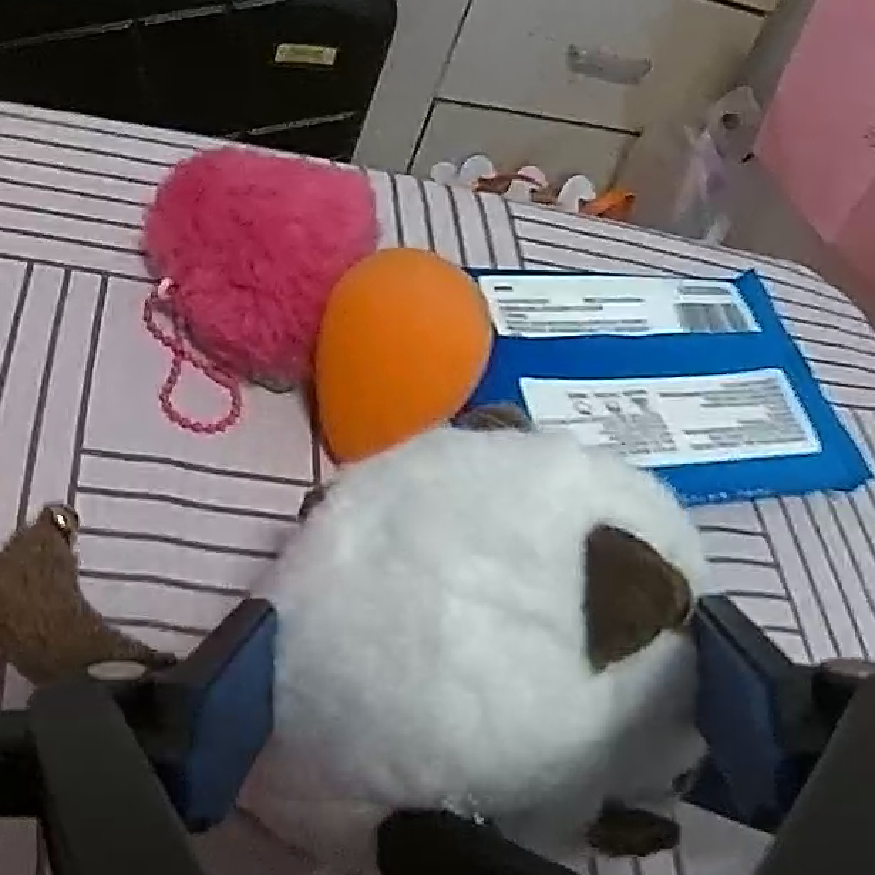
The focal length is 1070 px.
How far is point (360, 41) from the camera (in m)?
0.795
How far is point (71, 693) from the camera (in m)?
0.098
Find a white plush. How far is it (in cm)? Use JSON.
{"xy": [438, 675], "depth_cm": 14.0}
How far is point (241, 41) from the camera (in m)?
0.757
